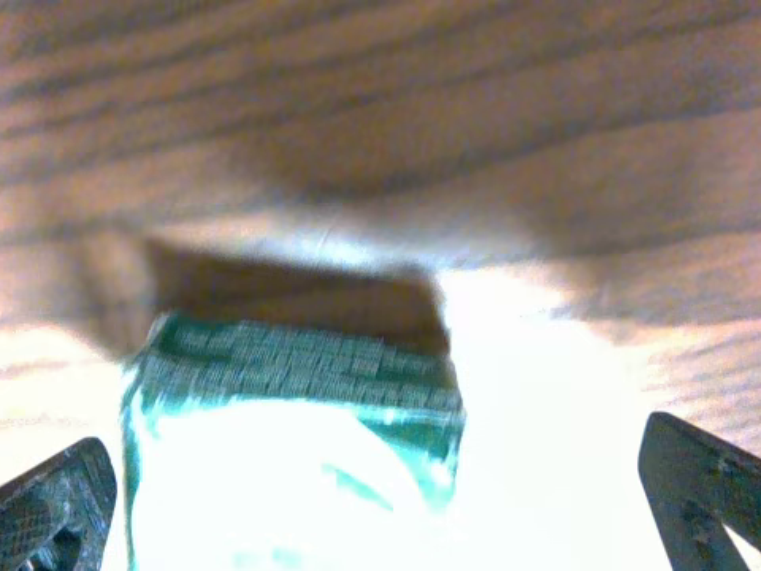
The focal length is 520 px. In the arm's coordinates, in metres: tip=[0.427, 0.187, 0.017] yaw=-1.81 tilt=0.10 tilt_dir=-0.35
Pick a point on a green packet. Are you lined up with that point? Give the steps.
Green packet: at (292, 425)
Where the gripper would land: (362, 471)
Offset right in the picture ≈ -0.012 m
Offset up in the picture ≈ 0.014 m
Picture right, in the arm's axes = (cos(yaw), sin(yaw)) = (cos(-1.81), sin(-1.81)) = (-0.237, -0.972)
Picture up, in the arm's axes = (-sin(yaw), cos(yaw)) = (0.972, -0.237)
Move = offset right × picture right + offset up × picture up = -0.012 × (-0.237, -0.972) + 0.014 × (0.972, -0.237) = (0.016, 0.008) m
New position = tip + move = (0.427, 0.187) + (0.016, 0.008) = (0.443, 0.195) m
Distance to move = √(0.016² + 0.008²) = 0.018 m
Lined up (within 0.02 m)? 0.018 < 0.02, so yes
